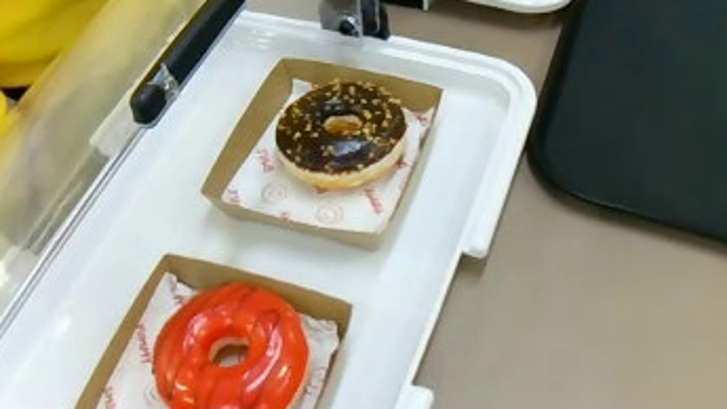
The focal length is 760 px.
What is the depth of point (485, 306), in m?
0.48
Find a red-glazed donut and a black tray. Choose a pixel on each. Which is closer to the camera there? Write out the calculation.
Red-glazed donut: pixel (222, 399), depth ≈ 41.3 cm
Black tray: pixel (694, 104), depth ≈ 56.6 cm
Comparison: 41.3 < 56.6
Answer: red-glazed donut
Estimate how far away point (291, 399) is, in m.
0.42
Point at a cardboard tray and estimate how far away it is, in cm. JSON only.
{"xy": [418, 98], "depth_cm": 55.8}
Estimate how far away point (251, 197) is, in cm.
52.9
